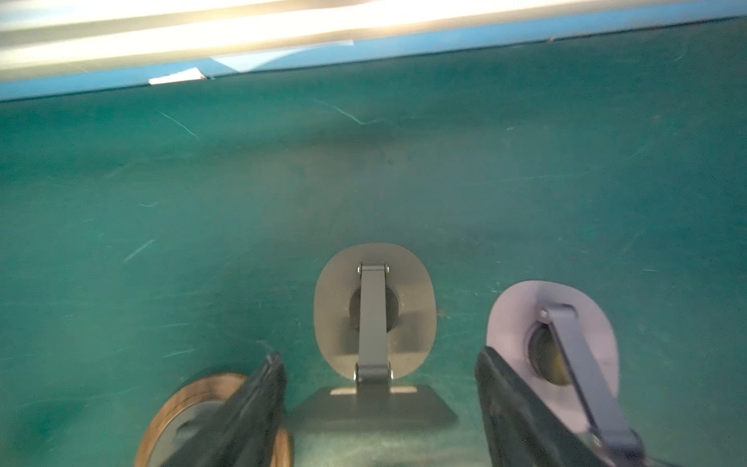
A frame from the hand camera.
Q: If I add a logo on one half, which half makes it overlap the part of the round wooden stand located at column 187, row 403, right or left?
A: left
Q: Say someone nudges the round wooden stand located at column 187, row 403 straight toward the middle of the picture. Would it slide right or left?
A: right
